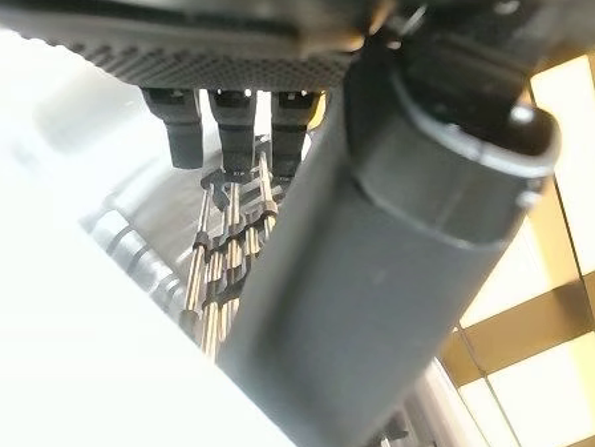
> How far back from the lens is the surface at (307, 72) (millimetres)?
roughly 73 millimetres
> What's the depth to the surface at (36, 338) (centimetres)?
roughly 6.9 centimetres
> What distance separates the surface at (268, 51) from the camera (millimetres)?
roughly 63 millimetres
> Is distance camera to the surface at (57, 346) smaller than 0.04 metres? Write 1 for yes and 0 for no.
0
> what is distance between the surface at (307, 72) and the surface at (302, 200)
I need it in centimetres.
roughly 2.5 centimetres
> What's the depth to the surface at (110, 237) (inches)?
roughly 17.1 inches
